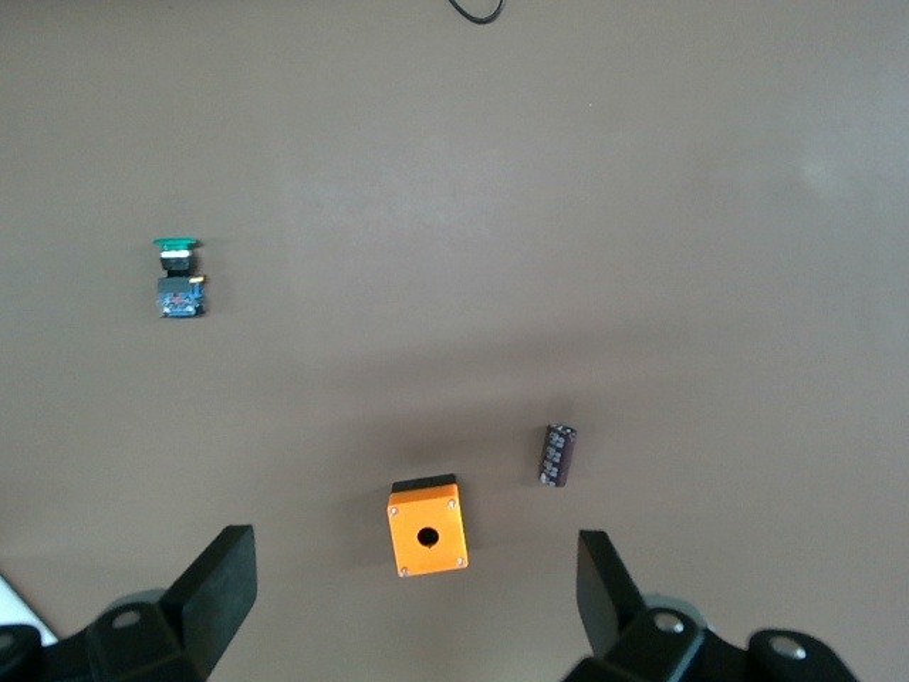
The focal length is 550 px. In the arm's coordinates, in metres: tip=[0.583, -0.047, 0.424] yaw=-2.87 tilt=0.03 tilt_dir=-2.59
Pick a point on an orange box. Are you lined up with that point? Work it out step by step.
Orange box: at (423, 505)
Going straight down, the gripper lands at: (431, 356)
Gap right in the image ≈ -0.010 m
Gap up in the image ≈ -0.143 m
Image right, in the arm's axes = (cos(yaw), sin(yaw)) = (cos(-2.87), sin(-2.87)) = (-0.963, -0.268)
Image up, in the arm's axes = (-sin(yaw), cos(yaw)) = (0.268, -0.963)
Move = gap right × image right + gap up × image up = -0.010 × (-0.963, -0.268) + (-0.143) × (0.268, -0.963) = (-0.029, 0.140) m
Target = tip + move = (0.583, -0.047) + (-0.029, 0.140) = (0.554, 0.093) m
Length of the move = √((-0.029)² + 0.140²) = 0.143 m
Lined up (within 0.02 m)? 0.143 ≥ 0.02, so no
